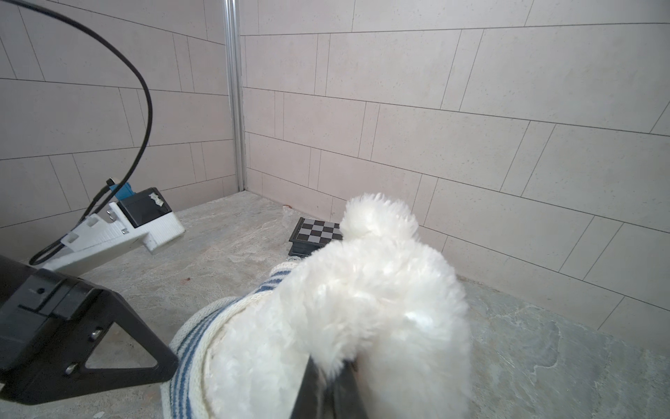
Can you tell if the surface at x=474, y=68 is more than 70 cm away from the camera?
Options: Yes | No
No
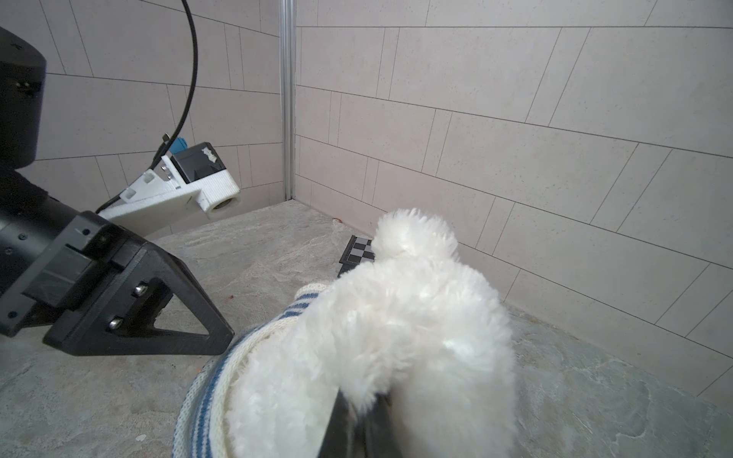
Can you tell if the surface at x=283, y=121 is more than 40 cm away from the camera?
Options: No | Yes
Yes
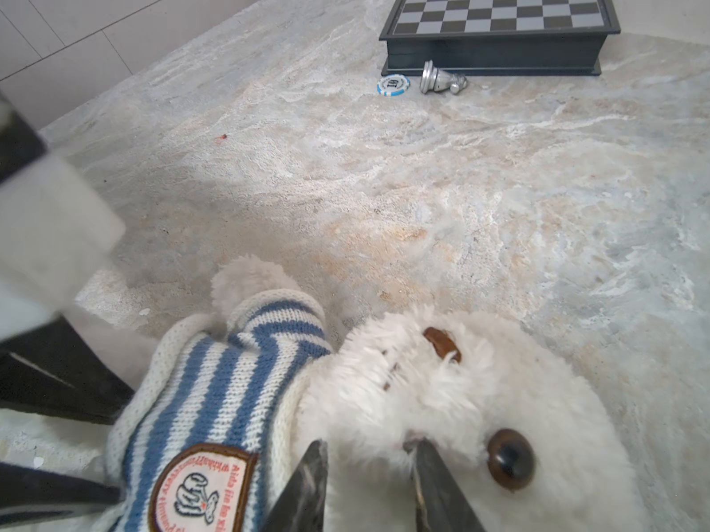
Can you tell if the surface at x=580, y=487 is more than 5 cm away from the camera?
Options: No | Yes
Yes
